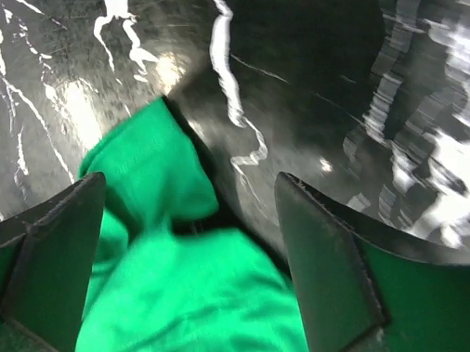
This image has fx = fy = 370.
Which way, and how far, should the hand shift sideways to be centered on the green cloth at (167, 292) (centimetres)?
That's 1.2 cm to the left.
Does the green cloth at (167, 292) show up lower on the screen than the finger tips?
Yes.
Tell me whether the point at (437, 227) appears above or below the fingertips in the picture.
In the picture, the point at (437, 227) is below the fingertips.
